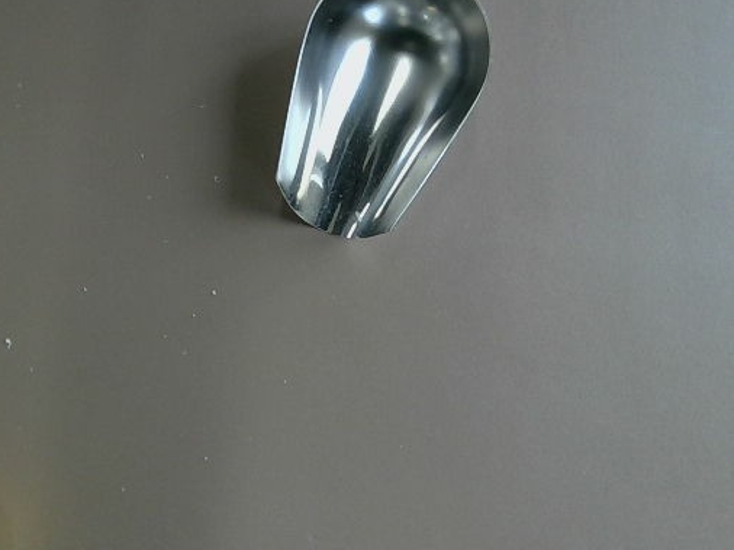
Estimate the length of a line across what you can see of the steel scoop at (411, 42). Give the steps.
Real span ≈ 9.5 cm
Opposite edges: (314, 14), (488, 65)
Span in pixels = √((488 - 314)² + (65 - 14)²) = 181 px
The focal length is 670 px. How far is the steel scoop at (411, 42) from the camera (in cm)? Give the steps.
Depth = focal length · real span / span in pixels = 670 · 9.5 / 181 = 35.2 cm
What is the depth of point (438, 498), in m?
0.355
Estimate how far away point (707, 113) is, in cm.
38.9
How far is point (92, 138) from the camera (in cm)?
38.2
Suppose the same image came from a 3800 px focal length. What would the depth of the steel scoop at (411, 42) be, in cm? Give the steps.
Depth = focal length · real span / span in pixels = 3800 · 9.5 / 181 = 199.4 cm
